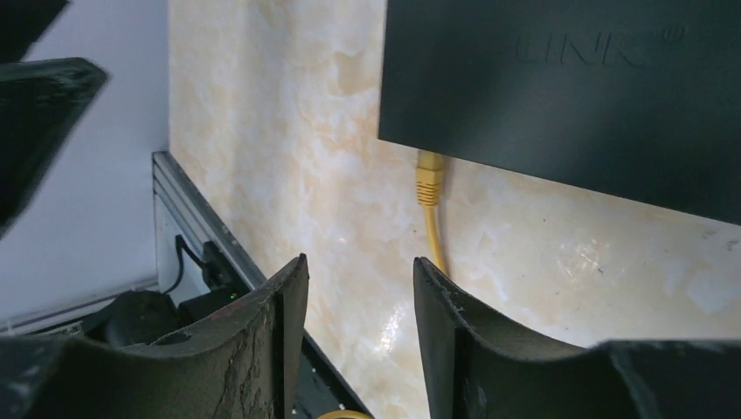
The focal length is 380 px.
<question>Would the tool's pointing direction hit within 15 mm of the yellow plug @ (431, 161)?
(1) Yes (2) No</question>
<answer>2</answer>
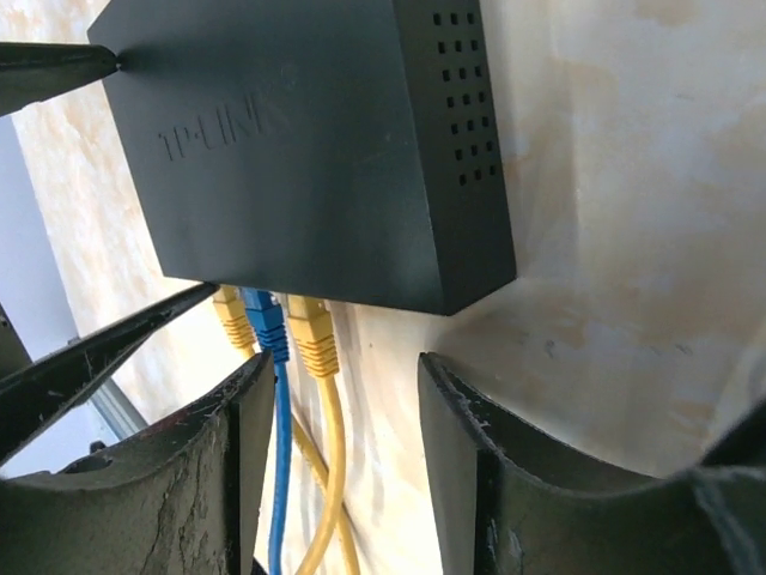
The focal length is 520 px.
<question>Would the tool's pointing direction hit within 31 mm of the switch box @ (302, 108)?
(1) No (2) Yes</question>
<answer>1</answer>
